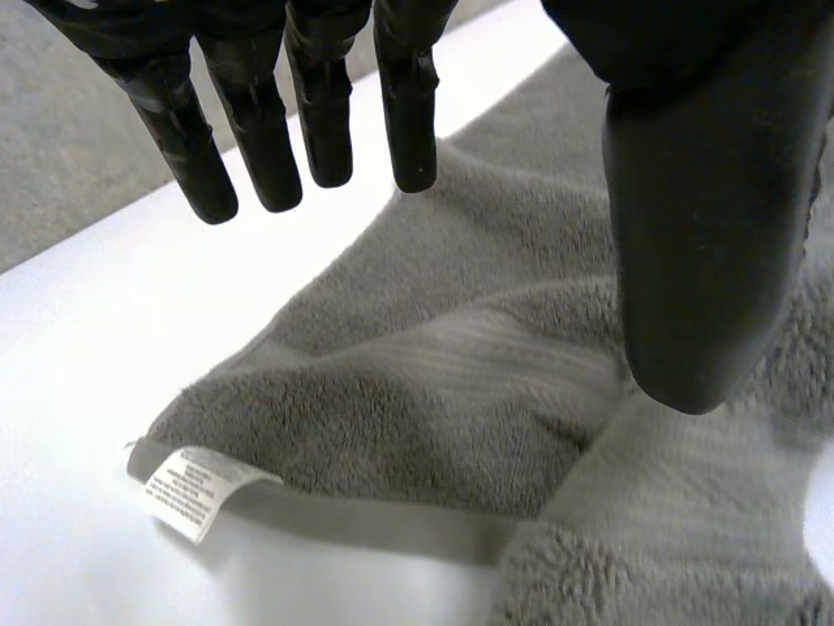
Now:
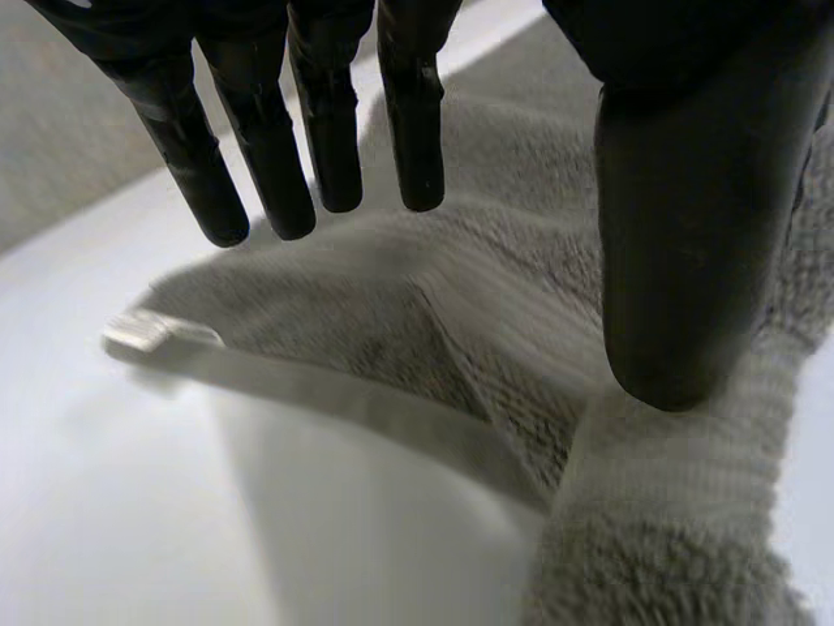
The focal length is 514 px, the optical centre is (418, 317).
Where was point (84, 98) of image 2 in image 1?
[37, 128]
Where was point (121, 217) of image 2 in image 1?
[89, 266]
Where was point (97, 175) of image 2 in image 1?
[53, 214]
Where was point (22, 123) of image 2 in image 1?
out of view
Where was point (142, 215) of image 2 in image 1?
[116, 266]
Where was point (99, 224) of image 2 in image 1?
[62, 275]
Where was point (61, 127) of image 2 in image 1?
[10, 161]
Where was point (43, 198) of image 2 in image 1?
out of view
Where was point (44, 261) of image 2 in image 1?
out of view
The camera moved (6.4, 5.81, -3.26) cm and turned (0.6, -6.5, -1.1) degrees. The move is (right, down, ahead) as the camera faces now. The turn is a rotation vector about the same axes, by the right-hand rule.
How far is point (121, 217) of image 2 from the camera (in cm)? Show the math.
Same point in image 1: (89, 266)
Lens distortion: small
Corrected for the turn = (89, 266) rotated by (-0.6, 6.5, 1.1) degrees = (167, 269)
Parallax in y = 269 − 217 = 52 px
Pixels from centre = 269 − 317 = -48 px
Depth = (focal length × move down − pixels from centre × move ahead) / parallax = (514 × 5.81 − (-48) × (-3.26)) / 52 = (2986.34 − 156.48) / 52 = 2829.86 / 52 = 54.4 cm
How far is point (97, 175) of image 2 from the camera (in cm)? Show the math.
Same point in image 1: (53, 214)
Lens distortion: small
Corrected for the turn = (53, 214) rotated by (-0.6, 6.5, 1.1) degrees = (137, 220)
Parallax in y = 220 − 175 = 45 px
Pixels from centre = 220 − 317 = -97 px
Depth = (focal length × move down − pixels from centre × move ahead) / parallax = (514 × 5.81 − (-97) × (-3.26)) / 45 = (2986.34 − 316.22) / 45 = 2670.12 / 45 = 59.3 cm
